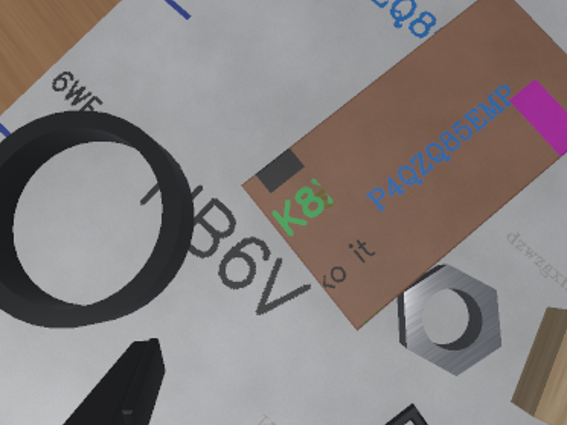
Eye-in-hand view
Determine whether the nut is within 20cm of the end-effector fingertips. Yes or no?
yes
Determine whether the box at (427, 154) is within 8cm of the end-effector fingertips. Yes or no?
no
Determine whether the roll of tape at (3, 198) is within 40cm of the end-effector fingertips. Yes or no?
yes
Determine whether the block at (563, 387) is within 9.6cm of the end-effector fingertips. Yes or no?
no
